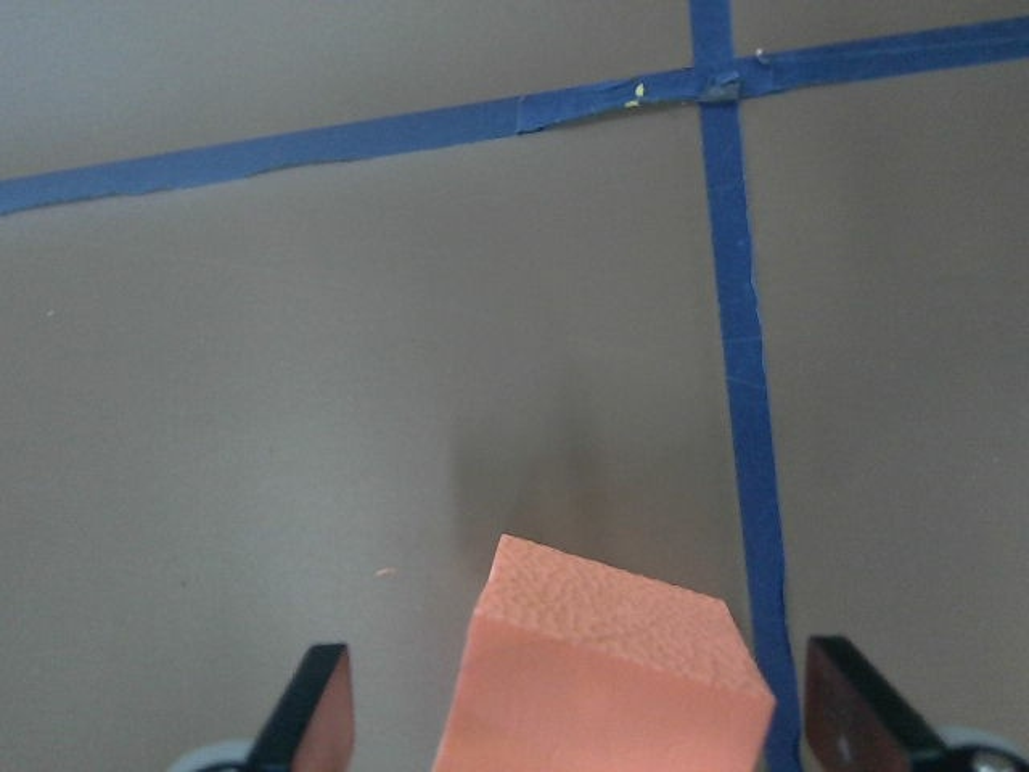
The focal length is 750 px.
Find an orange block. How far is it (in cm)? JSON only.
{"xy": [602, 668], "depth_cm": 13.5}
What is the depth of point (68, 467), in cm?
20.5
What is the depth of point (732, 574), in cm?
19.0
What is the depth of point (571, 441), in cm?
19.2
